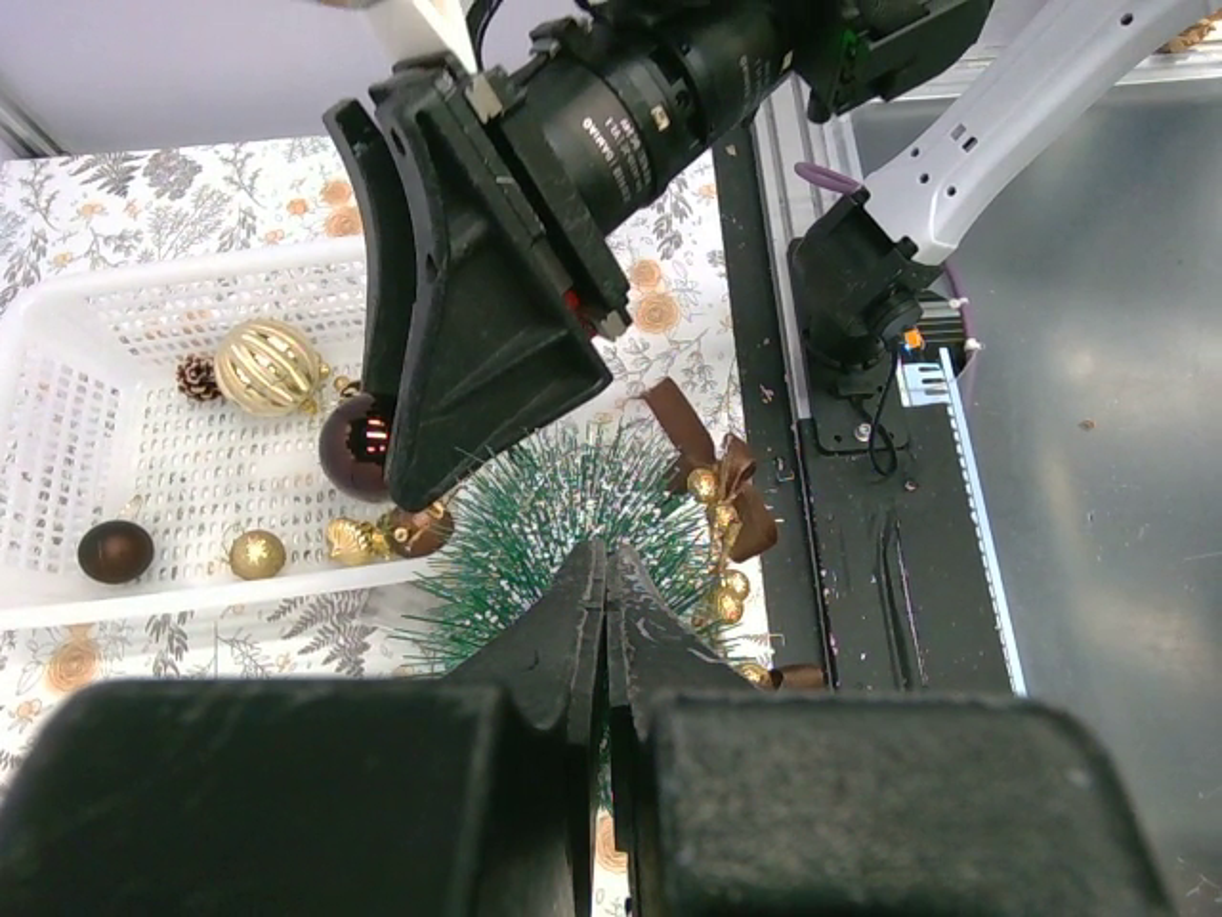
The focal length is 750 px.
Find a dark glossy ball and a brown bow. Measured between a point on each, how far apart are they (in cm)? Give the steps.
Dark glossy ball: at (117, 549), depth ≈ 53.8 cm
Brown bow: at (669, 402), depth ≈ 39.9 cm
Gap in the image plane ≈ 40.3 cm
Depth gap = 53.8 - 39.9 = 13.9 cm
Distance = √(gap in the image plane² + depth gap²) = √(40.3² + 13.9²) = 42.6 cm
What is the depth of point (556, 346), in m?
0.237
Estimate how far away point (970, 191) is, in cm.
44.4
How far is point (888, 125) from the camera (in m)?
0.700
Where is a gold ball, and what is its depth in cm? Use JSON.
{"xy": [256, 554], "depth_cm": 54.0}
